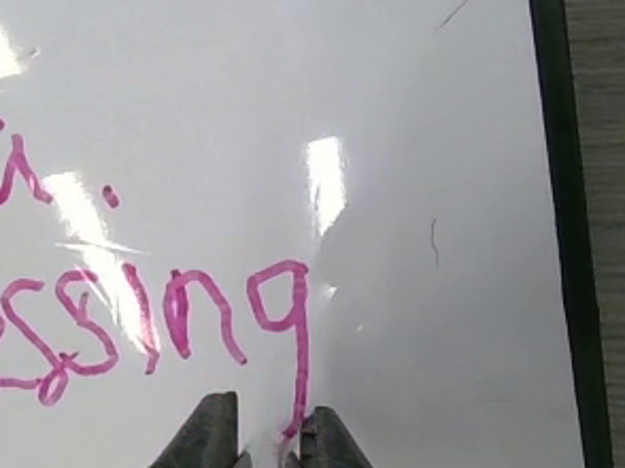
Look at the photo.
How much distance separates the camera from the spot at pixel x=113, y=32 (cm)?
17.4

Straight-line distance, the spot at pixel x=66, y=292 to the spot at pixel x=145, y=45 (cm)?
6.2

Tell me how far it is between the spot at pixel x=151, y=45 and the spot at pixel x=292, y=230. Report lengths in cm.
4.7

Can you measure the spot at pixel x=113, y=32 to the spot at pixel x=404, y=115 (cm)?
6.2

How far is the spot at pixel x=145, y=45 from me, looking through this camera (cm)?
17.3

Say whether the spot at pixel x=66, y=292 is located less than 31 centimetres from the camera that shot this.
yes

